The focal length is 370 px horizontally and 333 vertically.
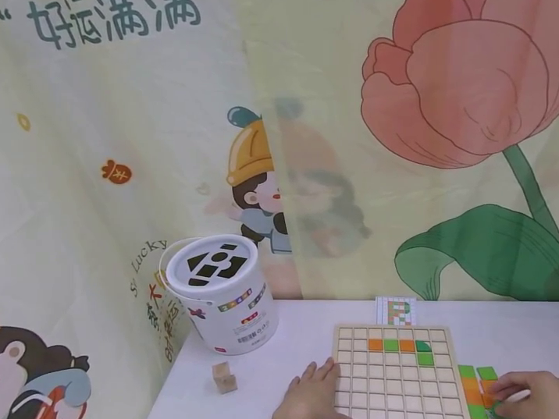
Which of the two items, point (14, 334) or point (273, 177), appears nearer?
point (14, 334)

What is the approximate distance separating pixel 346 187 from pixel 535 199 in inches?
12.58

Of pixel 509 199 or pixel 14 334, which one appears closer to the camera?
pixel 14 334

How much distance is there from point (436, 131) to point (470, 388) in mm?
472

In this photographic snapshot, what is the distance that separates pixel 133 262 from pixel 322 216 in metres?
0.417

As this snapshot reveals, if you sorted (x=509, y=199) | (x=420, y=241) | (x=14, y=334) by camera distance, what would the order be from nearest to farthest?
(x=14, y=334) < (x=509, y=199) < (x=420, y=241)

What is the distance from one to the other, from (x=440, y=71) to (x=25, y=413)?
0.747 metres

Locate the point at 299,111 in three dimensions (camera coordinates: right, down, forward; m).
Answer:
(0.033, -0.172, 0.587)

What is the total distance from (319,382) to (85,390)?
36.4 cm

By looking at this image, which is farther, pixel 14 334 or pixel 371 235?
pixel 371 235

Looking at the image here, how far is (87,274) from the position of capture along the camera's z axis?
1.951 feet

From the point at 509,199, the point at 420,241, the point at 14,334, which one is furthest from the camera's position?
the point at 420,241

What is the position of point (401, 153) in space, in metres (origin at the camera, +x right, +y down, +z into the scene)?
(0.197, -0.100, 0.593)

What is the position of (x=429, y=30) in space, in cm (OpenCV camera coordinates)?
(19.7, -26.0, 48.8)

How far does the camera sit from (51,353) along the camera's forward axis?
1.684 feet

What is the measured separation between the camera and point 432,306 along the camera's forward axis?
2.502ft

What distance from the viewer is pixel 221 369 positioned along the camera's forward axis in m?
0.662

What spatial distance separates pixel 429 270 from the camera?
732 mm

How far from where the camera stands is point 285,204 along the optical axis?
27.81 inches

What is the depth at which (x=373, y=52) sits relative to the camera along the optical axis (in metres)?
0.510

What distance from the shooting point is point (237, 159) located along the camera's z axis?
2.217 feet

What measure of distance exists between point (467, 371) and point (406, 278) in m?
0.212

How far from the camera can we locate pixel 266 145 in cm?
65.5
